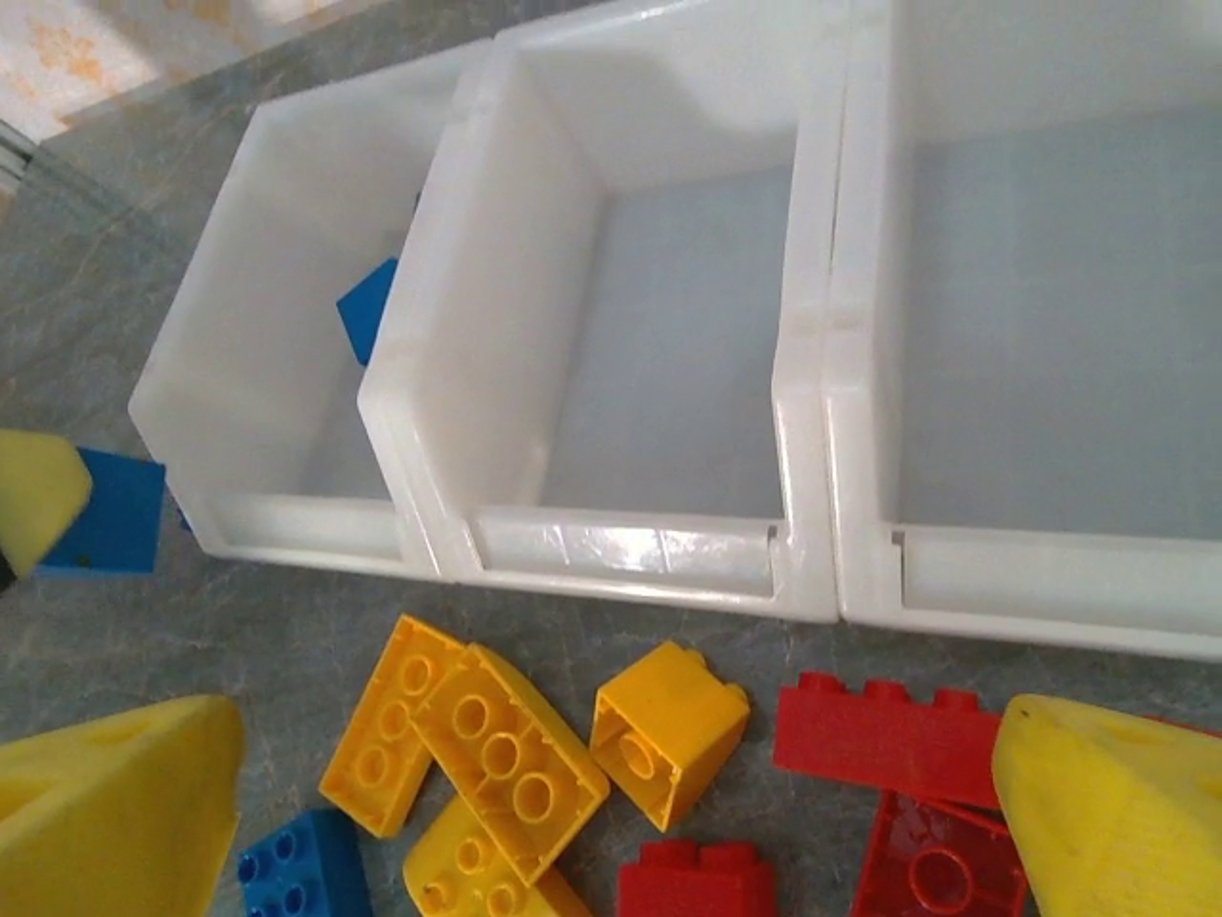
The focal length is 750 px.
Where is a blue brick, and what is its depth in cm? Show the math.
Pixel: (304, 868)
Endpoints: (239, 862), (361, 862)
Apparent span = 361 − 239 = 122 px
Actual span ≈ 3.9 cm
Distance = focal length × actual span ÷ apparent span = 750 × 3.9 ÷ 122 = 24.0 cm
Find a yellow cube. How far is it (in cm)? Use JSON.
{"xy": [665, 726], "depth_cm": 19.5}
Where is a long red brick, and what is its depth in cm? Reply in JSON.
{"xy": [890, 734], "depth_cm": 17.1}
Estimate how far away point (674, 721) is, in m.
0.197
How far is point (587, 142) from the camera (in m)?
0.283
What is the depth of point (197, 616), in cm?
32.3
